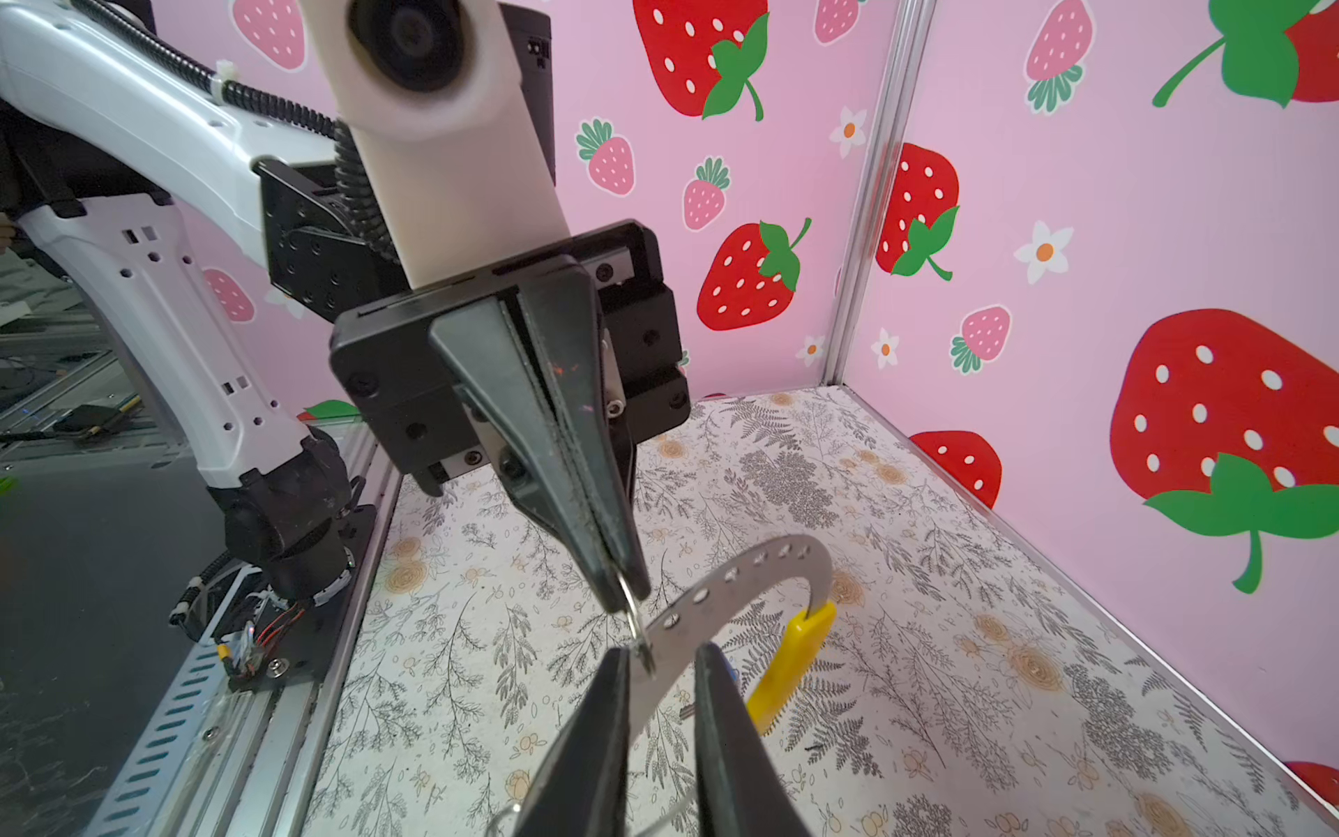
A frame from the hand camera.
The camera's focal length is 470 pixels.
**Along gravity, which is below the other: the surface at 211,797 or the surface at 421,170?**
the surface at 211,797

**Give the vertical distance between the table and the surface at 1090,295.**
roughly 10 in

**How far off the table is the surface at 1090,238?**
roughly 12 in

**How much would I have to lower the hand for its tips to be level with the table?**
roughly 12 in

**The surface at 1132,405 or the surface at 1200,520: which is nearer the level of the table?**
the surface at 1200,520

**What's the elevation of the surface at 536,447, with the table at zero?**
roughly 13 in

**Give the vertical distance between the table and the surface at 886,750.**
roughly 0 in

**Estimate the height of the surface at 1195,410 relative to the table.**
roughly 8 in

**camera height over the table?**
roughly 16 in

